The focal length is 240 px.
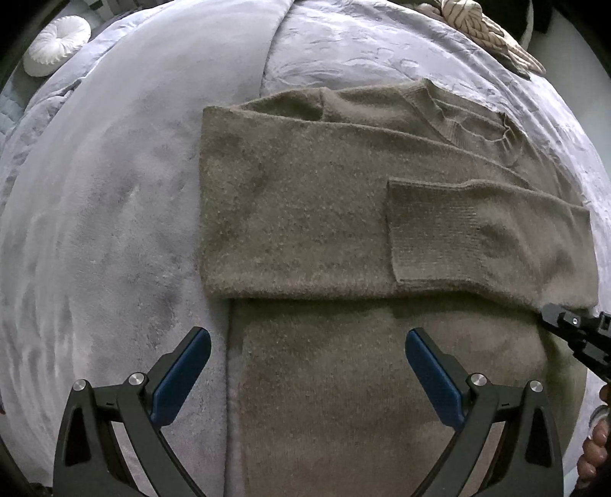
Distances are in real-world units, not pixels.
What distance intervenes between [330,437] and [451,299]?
0.12 metres

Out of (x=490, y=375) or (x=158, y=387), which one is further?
(x=490, y=375)

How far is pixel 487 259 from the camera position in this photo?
14.0cm

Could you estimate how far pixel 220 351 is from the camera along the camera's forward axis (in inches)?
5.33

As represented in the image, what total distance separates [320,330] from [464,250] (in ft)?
0.38

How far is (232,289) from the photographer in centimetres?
13.1

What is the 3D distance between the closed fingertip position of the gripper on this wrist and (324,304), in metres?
0.02

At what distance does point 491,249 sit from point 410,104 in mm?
145

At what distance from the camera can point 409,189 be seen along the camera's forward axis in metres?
0.15

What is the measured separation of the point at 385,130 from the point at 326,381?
18.5 centimetres

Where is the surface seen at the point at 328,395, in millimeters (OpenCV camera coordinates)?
(14, 81, 127)

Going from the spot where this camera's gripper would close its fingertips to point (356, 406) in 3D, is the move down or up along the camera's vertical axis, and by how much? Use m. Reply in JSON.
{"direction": "down", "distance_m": 0.054}

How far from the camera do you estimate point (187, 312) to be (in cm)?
13.6

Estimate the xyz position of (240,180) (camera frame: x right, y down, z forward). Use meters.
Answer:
(-0.044, -0.053, 0.146)

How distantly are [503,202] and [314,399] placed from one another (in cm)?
21.4

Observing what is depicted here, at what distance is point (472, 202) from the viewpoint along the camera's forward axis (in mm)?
148

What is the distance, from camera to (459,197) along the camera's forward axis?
14.8 centimetres

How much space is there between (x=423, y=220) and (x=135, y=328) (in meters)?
0.21

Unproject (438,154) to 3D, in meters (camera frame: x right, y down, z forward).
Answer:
(0.108, -0.088, 0.159)

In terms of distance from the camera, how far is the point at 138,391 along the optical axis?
56 mm

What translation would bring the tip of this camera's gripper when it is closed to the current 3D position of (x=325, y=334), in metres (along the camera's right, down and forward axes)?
(0.012, 0.009, 0.007)

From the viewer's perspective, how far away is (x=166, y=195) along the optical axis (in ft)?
0.48

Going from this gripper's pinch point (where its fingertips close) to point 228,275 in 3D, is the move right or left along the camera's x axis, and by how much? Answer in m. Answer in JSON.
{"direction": "left", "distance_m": 0.045}

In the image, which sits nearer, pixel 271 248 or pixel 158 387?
pixel 158 387

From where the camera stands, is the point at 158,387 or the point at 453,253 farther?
the point at 453,253
